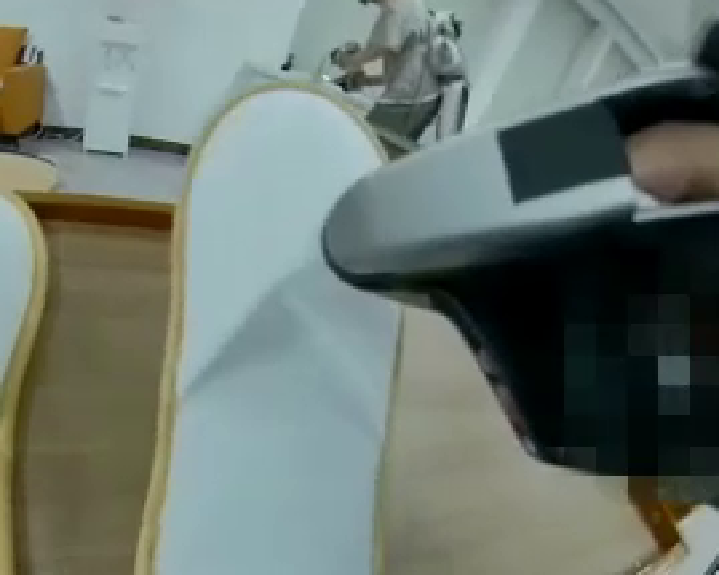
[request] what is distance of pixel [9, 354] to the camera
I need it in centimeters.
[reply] approx. 12.6 cm
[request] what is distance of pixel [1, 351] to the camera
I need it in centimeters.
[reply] approx. 12.4 cm
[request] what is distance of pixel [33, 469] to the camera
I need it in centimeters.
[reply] approx. 10.5 cm
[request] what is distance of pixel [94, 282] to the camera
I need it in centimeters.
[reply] approx. 18.9 cm
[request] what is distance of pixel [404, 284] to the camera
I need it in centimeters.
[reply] approx. 10.8 cm
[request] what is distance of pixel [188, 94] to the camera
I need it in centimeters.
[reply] approx. 274.6 cm
